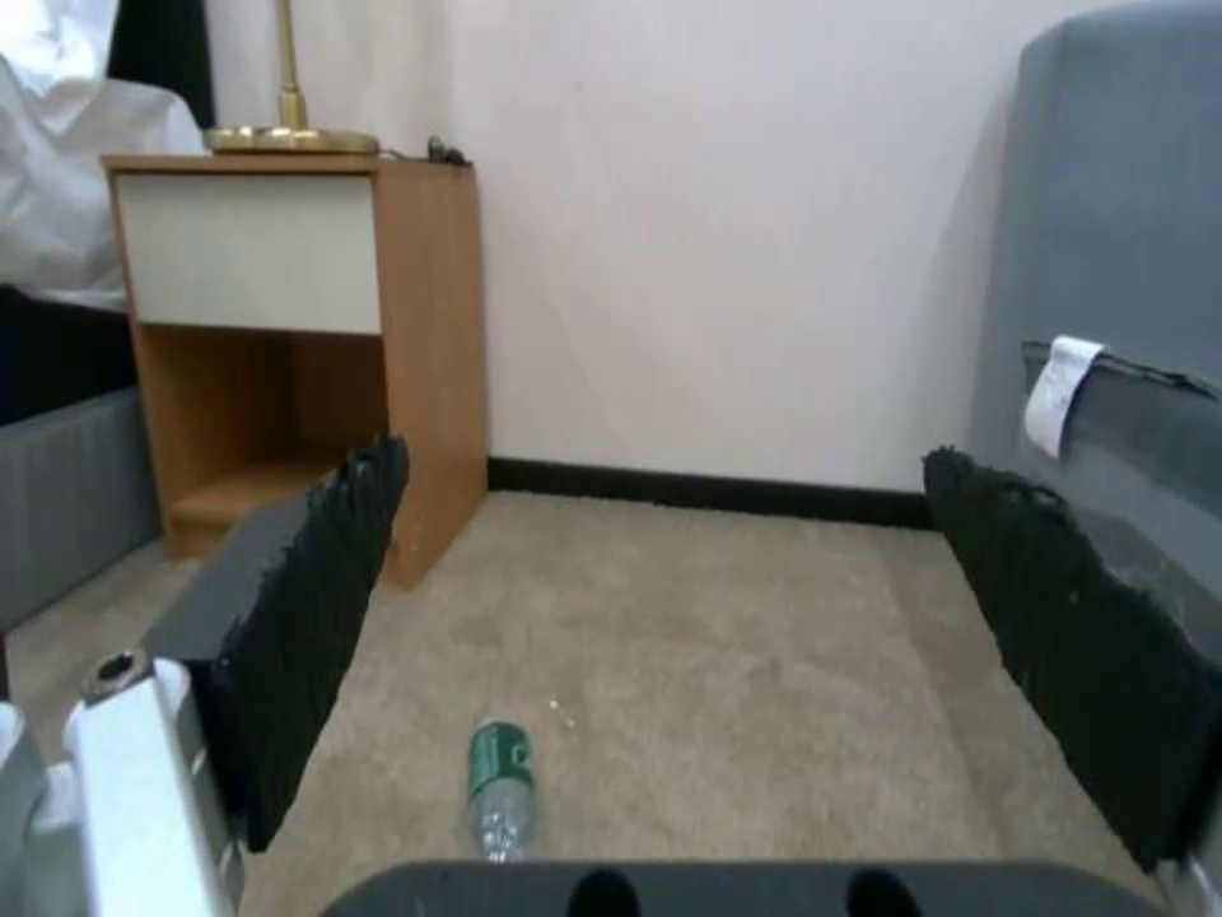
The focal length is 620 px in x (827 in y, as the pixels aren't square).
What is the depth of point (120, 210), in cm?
81.6
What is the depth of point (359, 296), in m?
0.788
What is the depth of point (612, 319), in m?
1.076
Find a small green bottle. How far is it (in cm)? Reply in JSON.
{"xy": [500, 780], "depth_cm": 51.2}
